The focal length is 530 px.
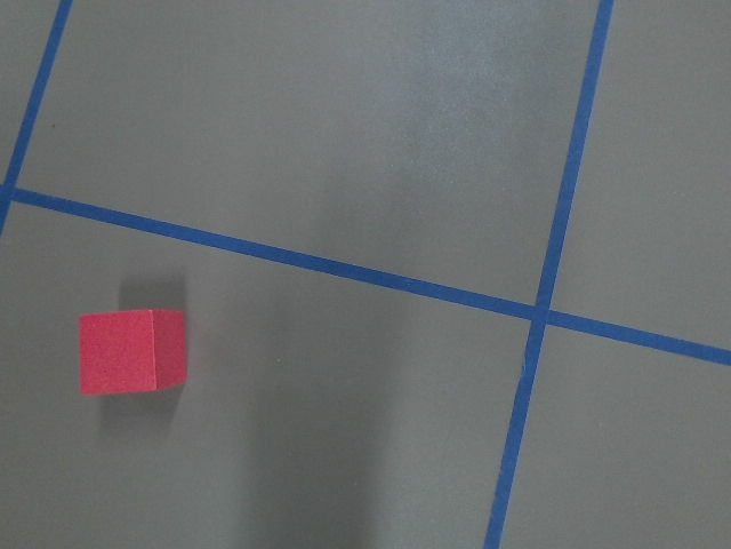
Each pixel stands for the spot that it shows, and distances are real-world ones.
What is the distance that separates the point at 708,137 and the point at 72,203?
18.20 inches

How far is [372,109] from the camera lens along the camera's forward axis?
1.265ft

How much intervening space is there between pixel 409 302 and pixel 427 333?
0.082ft

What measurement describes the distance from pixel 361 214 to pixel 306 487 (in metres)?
0.195

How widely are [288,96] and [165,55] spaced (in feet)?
0.333

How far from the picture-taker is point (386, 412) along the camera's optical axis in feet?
1.199

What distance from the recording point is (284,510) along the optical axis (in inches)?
14.30

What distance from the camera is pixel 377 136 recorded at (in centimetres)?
38.4

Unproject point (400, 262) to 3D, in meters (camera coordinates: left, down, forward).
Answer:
(-0.025, -0.007, 0.374)

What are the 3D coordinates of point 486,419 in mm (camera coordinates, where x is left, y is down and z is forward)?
(-82, 100, 361)

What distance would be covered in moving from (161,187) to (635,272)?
1.129 ft

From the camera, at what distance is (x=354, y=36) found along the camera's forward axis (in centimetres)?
39.2

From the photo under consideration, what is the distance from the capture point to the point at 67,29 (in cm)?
40.6

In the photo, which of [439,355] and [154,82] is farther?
[154,82]

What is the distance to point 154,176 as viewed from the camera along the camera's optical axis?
15.38 inches

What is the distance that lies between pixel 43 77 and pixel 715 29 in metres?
0.500

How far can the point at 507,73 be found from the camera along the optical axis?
382 millimetres

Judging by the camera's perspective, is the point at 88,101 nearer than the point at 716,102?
No

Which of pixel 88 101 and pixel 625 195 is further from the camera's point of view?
pixel 88 101

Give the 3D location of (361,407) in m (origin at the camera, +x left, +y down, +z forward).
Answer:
(0.003, 0.094, 0.367)

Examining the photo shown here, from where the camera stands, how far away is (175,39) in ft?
1.312
